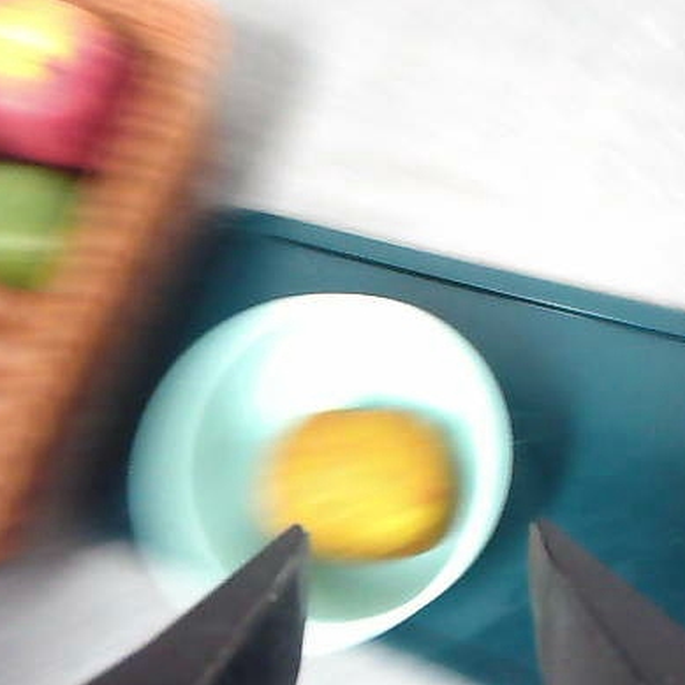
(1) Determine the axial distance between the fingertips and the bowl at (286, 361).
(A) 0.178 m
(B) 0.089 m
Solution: (A) 0.178 m
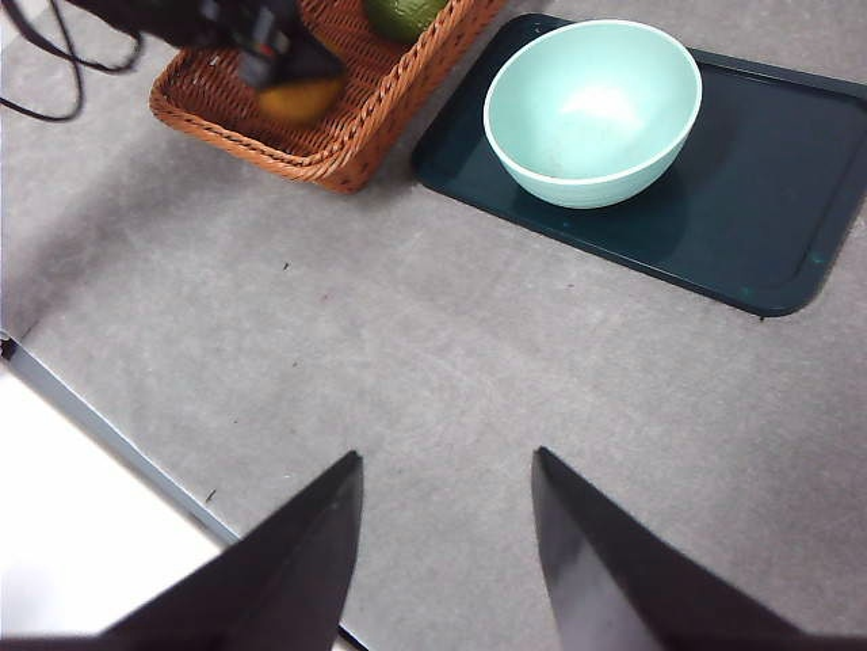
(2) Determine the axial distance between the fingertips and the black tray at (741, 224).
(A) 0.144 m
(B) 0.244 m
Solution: (B) 0.244 m
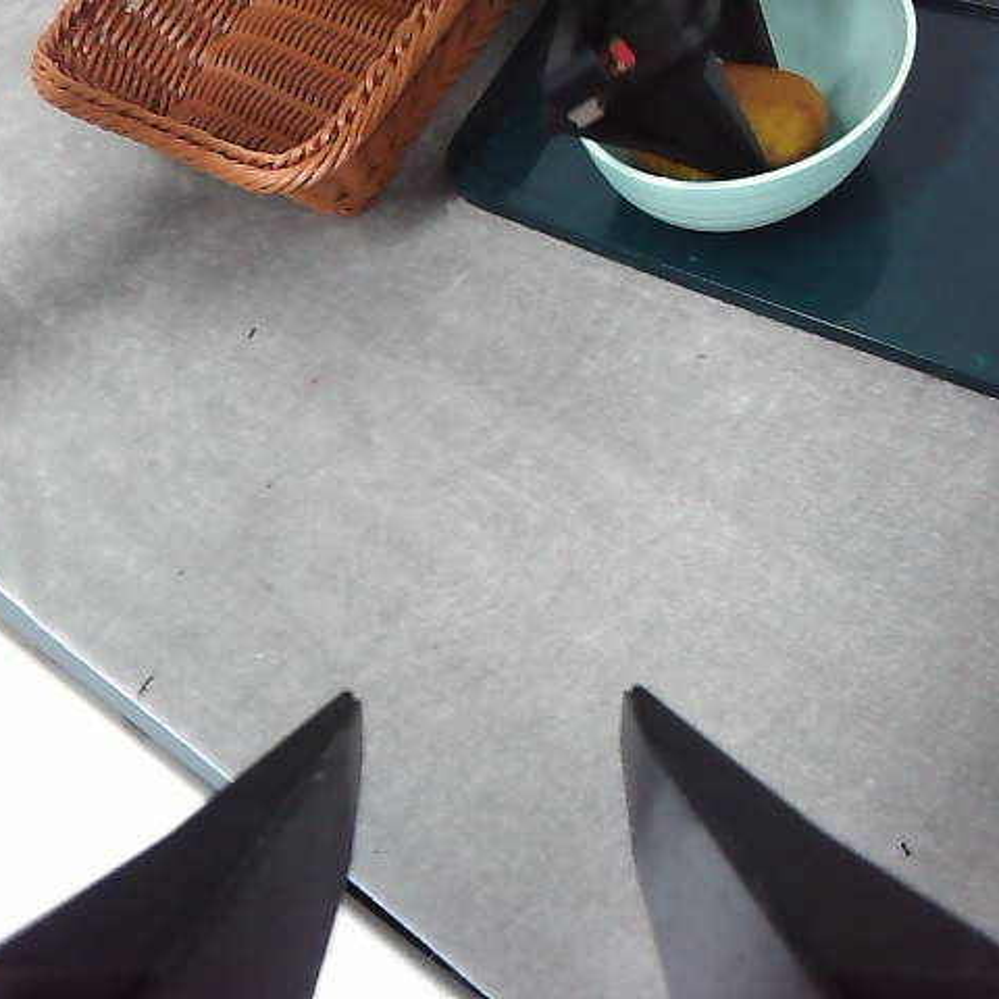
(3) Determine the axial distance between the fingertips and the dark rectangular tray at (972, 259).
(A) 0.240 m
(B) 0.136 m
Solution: (A) 0.240 m
